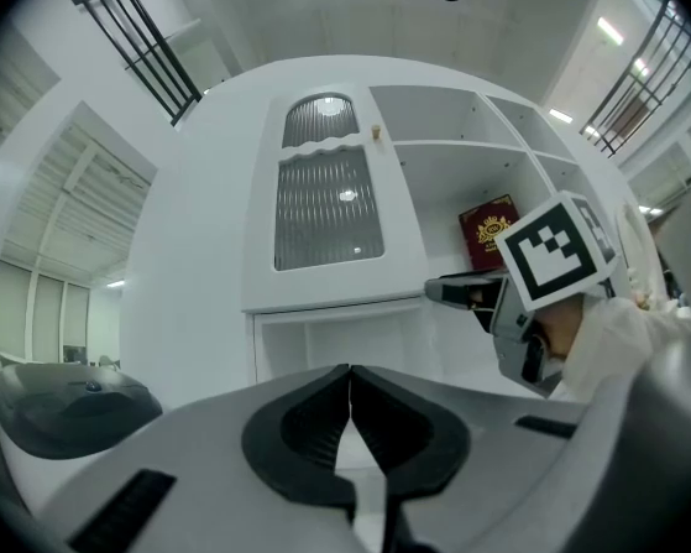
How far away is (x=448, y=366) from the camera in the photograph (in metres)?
0.455

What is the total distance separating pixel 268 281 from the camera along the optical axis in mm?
285

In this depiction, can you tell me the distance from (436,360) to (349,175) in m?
0.353

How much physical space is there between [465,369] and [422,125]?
85.1 cm

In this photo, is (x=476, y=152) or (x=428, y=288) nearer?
(x=428, y=288)

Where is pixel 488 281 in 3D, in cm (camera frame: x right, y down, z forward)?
(13.5, 0.5, 15.0)

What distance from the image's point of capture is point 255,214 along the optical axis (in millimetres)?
320

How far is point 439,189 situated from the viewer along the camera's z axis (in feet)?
1.643

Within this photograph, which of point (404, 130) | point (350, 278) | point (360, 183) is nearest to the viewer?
point (350, 278)

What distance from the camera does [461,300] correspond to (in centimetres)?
17.8

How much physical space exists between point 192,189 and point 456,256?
1201mm

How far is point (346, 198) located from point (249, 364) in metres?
0.328

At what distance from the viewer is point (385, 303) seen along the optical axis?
27.5cm

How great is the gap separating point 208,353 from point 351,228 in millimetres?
629

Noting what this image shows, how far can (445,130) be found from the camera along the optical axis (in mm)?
572

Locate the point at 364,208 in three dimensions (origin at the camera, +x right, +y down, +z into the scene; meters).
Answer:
(0.031, -0.115, 0.304)

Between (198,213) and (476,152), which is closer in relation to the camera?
(476,152)

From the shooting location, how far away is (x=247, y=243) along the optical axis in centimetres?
30.7

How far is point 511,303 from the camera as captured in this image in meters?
0.123

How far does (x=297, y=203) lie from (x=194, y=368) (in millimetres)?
674

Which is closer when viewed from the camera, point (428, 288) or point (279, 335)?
point (428, 288)

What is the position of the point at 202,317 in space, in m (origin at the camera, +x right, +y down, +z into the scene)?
(-0.507, 0.146, 0.563)

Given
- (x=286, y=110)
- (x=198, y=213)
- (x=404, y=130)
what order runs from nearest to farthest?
(x=286, y=110) → (x=404, y=130) → (x=198, y=213)
